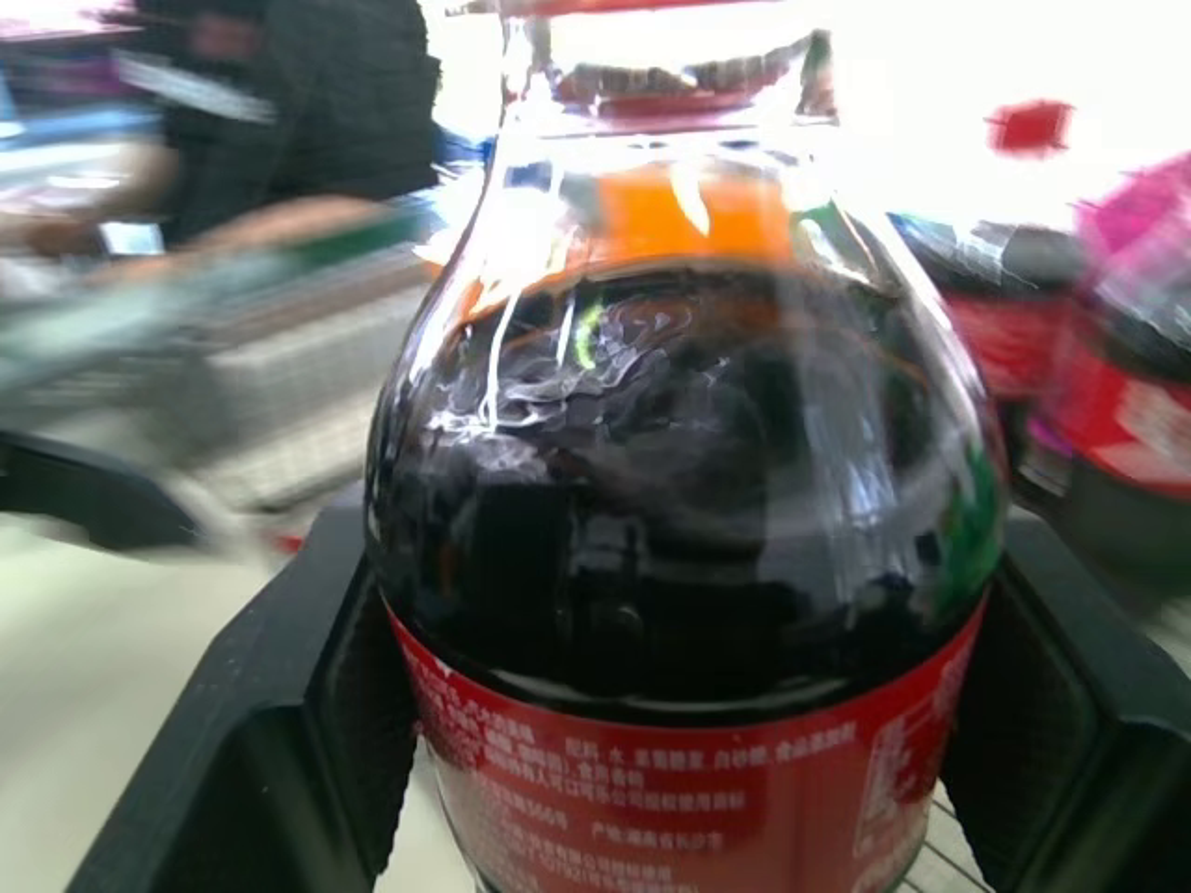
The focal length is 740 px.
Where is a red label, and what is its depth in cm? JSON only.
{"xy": [564, 804], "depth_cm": 5.7}
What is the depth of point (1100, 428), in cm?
21.8
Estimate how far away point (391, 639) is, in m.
0.069
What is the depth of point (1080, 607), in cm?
6.3
